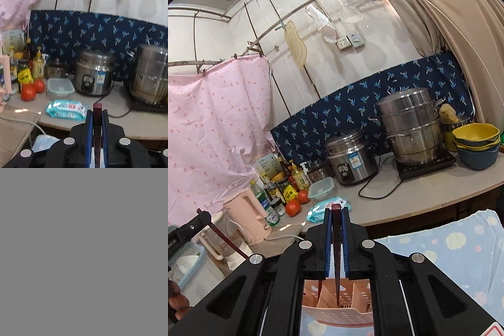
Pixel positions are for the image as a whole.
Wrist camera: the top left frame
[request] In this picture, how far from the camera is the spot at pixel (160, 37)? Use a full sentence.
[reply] The distance between the lens and the spot at pixel (160, 37) is 939 millimeters.
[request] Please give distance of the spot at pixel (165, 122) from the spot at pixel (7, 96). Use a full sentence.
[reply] The spot at pixel (165, 122) and the spot at pixel (7, 96) are 867 millimeters apart.
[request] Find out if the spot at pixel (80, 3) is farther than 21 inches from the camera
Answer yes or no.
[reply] Yes
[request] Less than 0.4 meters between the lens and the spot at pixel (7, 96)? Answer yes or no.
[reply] No
